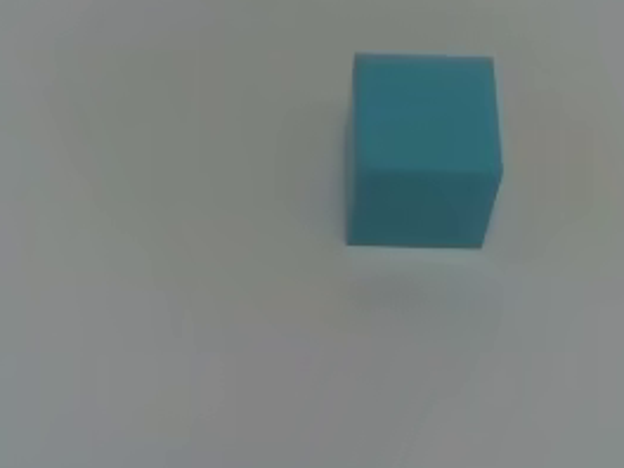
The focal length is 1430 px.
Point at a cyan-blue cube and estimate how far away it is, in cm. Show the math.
Location: (424, 138)
Endpoints: (424, 55), (424, 247)
Apparent size = 247 - 55 = 192 px
Actual size ≈ 5.3 cm
Distance = focal length · actual size / apparent size = 1430 · 5.3 / 192 = 39.5 cm
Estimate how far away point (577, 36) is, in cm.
45.6
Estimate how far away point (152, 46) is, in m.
0.444
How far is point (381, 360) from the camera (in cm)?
38.1
